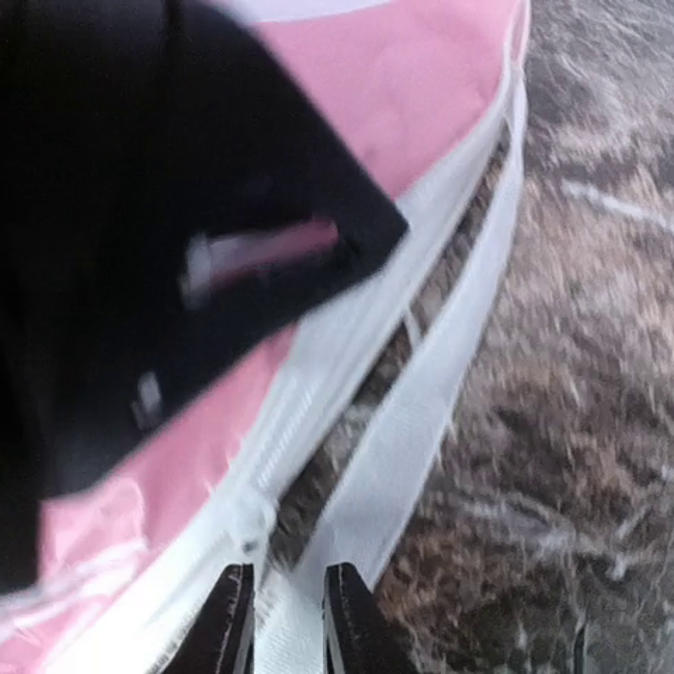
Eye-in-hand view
How much further along its pointing direction must the tool tip go to reach the level of the white strap at (371, 506)?
=> 1.9 centimetres
Does the extended centerline of the gripper come within 4.2 centimetres of the white strap at (371, 506)? Write 1 for yes and 0 for no.
=> 1
